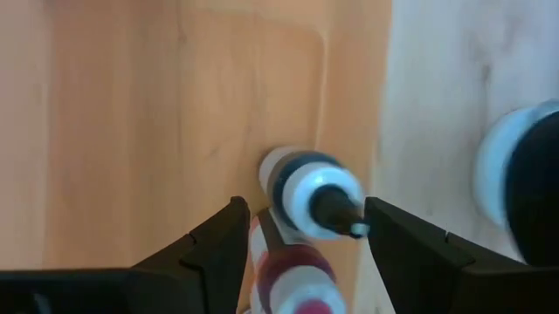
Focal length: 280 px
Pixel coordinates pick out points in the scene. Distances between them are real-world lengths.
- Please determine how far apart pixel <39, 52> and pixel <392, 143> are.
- 22.5cm
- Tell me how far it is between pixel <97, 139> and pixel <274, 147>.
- 10.7cm
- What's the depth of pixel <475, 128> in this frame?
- 21.3cm
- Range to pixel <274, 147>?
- 18.6cm
